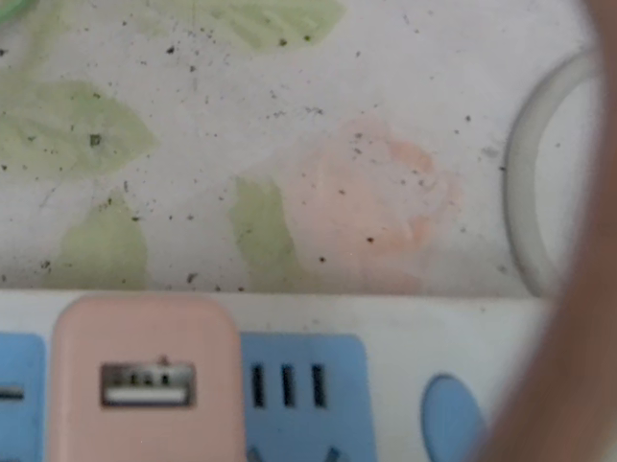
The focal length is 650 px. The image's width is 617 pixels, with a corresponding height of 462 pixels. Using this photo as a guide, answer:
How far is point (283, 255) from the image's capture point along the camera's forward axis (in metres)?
0.176

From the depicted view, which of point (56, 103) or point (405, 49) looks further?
point (405, 49)

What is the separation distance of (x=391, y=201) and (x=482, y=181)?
28 mm

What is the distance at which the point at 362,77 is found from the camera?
19.6 cm

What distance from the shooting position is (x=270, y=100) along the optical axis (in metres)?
0.184

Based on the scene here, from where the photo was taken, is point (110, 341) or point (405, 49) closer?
point (110, 341)

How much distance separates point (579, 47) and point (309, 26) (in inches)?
3.31

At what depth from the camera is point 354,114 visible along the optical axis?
0.192 metres

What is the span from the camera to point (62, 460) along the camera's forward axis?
0.257 ft

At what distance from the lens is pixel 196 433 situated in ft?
0.278

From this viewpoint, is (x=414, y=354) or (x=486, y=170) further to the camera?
(x=486, y=170)

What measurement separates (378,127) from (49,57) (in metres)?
0.095

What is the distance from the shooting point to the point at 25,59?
0.530ft

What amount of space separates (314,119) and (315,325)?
2.51 inches

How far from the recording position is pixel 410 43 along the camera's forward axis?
0.204 metres

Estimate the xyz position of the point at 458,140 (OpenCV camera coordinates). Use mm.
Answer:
(40, -25, 201)

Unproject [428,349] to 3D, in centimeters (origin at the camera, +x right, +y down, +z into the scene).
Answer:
(2.3, 2.3, 15.3)

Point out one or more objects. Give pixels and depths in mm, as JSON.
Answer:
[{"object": "pink plug", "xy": [147, 445], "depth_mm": 82}]
